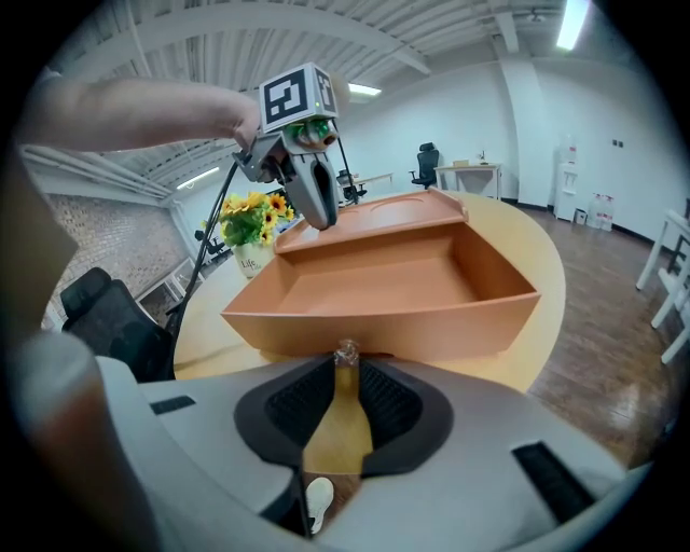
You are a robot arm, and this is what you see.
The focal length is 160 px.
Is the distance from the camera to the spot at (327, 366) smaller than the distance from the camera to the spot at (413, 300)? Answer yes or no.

Yes.

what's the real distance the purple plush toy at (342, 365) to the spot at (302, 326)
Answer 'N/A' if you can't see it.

N/A

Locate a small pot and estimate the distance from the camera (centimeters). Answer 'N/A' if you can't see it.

(250, 260), 30.6 centimeters

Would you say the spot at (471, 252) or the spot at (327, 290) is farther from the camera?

The spot at (327, 290).

